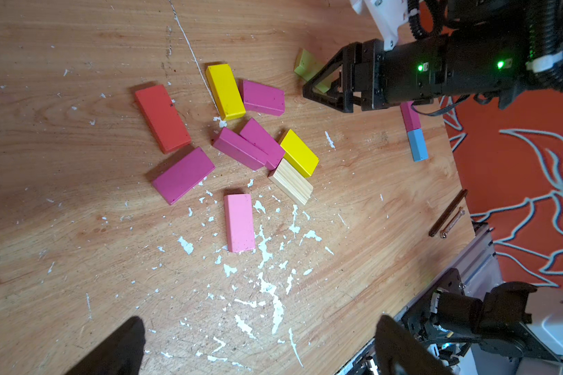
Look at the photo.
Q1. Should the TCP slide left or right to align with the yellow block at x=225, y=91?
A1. Left

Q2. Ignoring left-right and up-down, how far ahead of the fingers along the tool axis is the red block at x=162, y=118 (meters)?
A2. About 0.178 meters

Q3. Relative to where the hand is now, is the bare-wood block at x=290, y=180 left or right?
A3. Right

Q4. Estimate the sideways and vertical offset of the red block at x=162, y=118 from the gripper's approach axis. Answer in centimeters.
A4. Left by 9.7 centimeters, then up by 4.9 centimeters

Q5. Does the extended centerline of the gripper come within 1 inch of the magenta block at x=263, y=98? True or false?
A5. False

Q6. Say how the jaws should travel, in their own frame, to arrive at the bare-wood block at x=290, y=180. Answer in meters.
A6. Right by 0.040 meters, then down by 0.027 meters, then forward by 0.210 meters

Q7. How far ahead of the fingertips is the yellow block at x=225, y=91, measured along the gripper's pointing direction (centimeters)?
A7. About 22.8 centimeters

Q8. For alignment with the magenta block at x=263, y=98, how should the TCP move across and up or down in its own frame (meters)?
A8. Right by 0.005 meters, then up by 0.061 meters

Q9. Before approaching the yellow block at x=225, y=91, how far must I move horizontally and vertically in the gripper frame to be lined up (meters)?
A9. Left by 0.039 meters, then up by 0.069 meters

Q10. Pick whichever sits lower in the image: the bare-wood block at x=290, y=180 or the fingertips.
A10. The fingertips

